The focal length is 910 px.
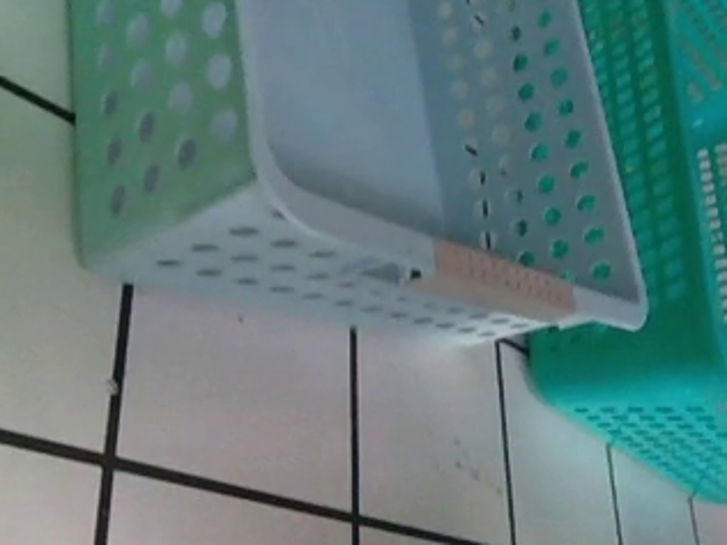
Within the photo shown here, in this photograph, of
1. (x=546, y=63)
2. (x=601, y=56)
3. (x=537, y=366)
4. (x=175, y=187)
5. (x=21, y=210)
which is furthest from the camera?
(x=601, y=56)

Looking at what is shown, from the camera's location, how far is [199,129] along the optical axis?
0.22m

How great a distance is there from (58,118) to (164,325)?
0.07 meters

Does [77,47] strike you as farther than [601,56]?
No

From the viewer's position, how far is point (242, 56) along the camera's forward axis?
0.689 ft

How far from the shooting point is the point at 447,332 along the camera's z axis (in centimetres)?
36.2

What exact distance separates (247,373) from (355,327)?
0.201 feet

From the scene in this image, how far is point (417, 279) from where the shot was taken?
0.25 metres

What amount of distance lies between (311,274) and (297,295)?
2.3cm

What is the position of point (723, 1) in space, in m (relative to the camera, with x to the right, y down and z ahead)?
(0.235, -0.177, 0.597)

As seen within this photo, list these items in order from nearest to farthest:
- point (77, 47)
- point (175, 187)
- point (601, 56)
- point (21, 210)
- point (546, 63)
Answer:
point (175, 187), point (21, 210), point (77, 47), point (546, 63), point (601, 56)

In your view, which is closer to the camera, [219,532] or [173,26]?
[173,26]

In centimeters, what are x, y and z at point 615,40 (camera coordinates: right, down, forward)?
(12.8, -11.8, 46.5)

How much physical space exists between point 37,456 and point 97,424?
0.02 m

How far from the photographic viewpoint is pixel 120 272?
25.8 centimetres

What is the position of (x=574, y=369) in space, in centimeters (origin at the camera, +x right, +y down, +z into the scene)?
(9.5, 4.4, 41.0)

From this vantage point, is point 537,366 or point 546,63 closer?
point 546,63

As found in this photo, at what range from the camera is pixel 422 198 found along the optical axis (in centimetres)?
40.5

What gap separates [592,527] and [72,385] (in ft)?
0.93

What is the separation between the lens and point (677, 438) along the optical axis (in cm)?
42.7

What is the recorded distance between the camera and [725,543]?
1.831ft

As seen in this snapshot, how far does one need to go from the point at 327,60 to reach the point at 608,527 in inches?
10.35

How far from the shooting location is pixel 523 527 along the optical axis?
38.9 cm
